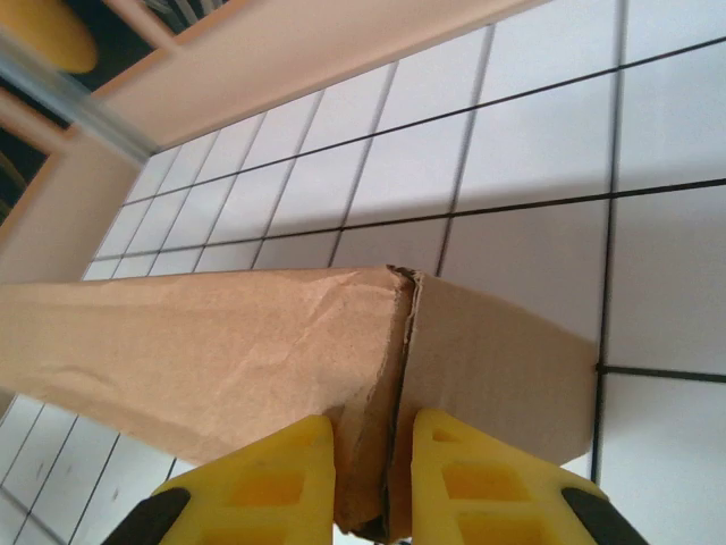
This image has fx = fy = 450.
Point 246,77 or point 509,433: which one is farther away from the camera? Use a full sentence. Of point 246,77 and point 509,433, the camera is farther from point 246,77.
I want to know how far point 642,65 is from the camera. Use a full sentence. Point 642,65 lies at roughly 0.277 m from the camera.
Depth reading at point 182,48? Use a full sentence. The camera's distance to point 182,48 comes out to 0.568 m.
